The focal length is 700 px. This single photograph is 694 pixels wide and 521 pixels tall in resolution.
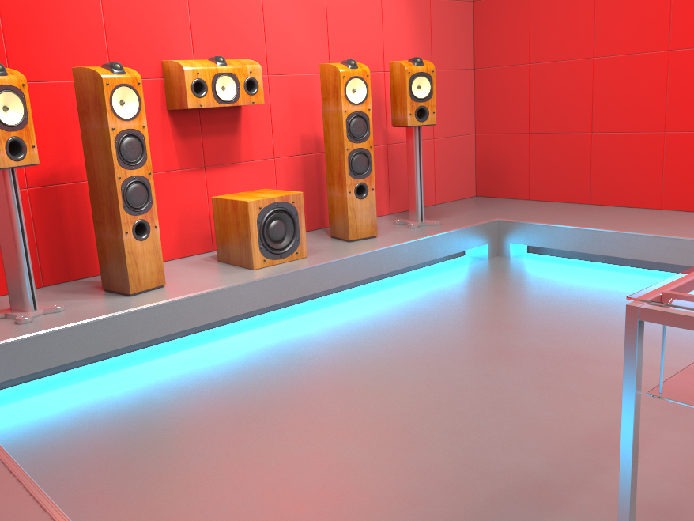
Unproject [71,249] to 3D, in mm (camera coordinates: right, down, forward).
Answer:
(-1417, -57, 3564)

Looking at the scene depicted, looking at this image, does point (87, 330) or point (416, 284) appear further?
point (416, 284)

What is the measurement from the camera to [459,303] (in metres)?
3.71

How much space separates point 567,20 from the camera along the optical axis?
490cm

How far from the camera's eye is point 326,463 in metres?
2.13

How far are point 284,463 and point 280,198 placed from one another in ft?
5.91

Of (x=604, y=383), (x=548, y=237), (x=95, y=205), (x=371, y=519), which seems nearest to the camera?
(x=371, y=519)

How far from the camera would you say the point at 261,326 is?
3485 mm

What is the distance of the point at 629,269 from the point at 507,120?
1705 mm

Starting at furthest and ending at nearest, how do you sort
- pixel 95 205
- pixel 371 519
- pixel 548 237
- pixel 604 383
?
pixel 548 237, pixel 95 205, pixel 604 383, pixel 371 519

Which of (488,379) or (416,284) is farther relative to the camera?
(416,284)

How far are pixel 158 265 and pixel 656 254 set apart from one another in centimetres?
267

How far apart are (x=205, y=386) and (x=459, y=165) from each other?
3.39 m

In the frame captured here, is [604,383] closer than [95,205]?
Yes

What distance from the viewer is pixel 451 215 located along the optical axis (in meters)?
4.92

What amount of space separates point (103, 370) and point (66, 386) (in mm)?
191

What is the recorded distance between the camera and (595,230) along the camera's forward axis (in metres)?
4.16

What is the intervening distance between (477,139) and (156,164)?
9.19 feet

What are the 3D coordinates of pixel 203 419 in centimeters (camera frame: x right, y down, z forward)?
(-51, 57, 247)

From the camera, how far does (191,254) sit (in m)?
4.04

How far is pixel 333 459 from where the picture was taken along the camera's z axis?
215 cm

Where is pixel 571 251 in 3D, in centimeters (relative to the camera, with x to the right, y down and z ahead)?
(136, -6, 431)

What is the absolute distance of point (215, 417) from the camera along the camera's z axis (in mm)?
2480
